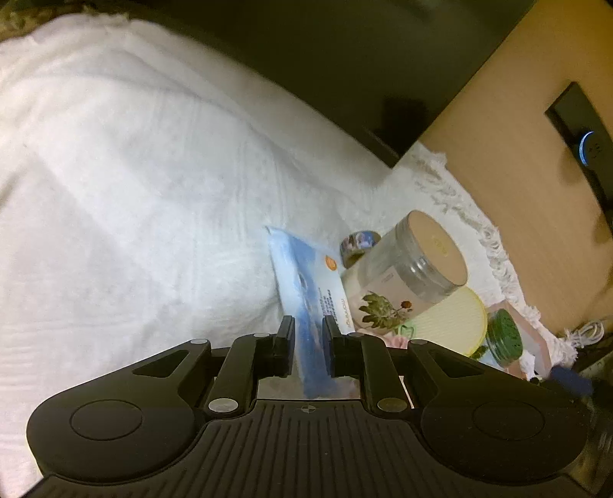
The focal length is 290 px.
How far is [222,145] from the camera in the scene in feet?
0.787

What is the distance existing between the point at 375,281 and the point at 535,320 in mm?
476

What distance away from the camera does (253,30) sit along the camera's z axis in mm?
245

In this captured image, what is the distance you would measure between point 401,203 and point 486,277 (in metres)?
0.188

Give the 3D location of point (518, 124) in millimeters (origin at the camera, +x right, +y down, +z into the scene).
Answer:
(314, -192, 306)

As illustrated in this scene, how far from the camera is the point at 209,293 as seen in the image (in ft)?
0.640

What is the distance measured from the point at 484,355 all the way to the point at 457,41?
0.332 metres

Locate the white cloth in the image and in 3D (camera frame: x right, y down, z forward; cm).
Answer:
[134,192], at (-13.7, -4.9, 19.4)

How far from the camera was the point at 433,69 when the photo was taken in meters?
0.223

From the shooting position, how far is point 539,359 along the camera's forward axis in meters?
0.375

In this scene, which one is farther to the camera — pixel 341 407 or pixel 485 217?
pixel 485 217

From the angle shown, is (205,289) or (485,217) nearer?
(205,289)

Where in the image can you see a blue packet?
(307, 284)

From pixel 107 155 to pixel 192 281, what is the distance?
135 millimetres

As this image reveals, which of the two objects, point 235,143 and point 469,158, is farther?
point 469,158

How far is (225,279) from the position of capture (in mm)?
204

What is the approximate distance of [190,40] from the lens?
0.268 m

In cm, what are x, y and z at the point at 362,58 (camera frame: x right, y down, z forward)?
(5.7, -20.0, 23.9)

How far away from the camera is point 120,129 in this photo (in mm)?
194
